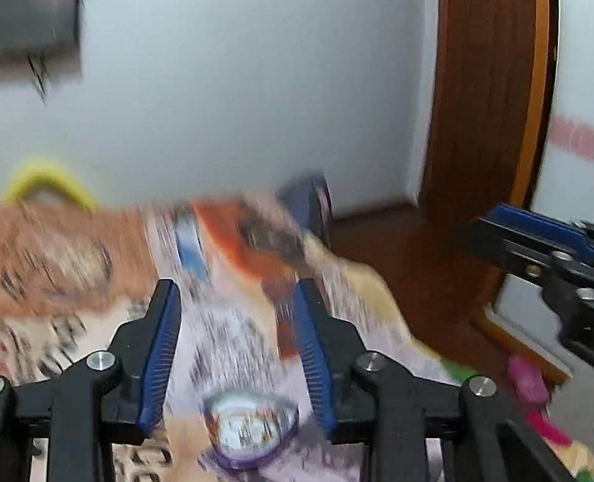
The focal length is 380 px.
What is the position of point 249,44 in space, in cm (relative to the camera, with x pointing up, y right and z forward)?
(80.9, -17.9, 140.3)

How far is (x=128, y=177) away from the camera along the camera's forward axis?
4.512 ft

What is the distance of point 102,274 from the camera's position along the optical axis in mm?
601

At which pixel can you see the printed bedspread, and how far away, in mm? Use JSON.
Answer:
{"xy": [65, 284], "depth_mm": 546}

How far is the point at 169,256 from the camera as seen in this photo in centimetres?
77.0

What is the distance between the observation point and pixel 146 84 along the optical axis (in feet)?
4.09

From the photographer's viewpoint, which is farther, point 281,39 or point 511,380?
point 281,39

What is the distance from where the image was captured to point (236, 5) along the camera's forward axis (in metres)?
1.29

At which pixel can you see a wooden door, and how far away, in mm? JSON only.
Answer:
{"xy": [482, 46], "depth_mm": 1642}

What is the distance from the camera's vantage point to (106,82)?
3.810 ft

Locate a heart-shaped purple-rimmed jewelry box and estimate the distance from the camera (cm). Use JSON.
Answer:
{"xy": [249, 431], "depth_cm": 35.6}

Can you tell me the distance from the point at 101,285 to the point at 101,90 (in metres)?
0.94

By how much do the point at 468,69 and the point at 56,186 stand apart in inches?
81.91

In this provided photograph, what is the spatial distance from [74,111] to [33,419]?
1.41 metres

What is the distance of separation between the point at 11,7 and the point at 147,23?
0.53 m

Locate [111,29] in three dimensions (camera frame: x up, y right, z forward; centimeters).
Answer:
(75.8, -65.2, 107.7)

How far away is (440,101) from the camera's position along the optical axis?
199.1 centimetres

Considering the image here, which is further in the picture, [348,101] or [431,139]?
[431,139]

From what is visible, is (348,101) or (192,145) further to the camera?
(348,101)

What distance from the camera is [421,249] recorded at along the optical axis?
2019mm
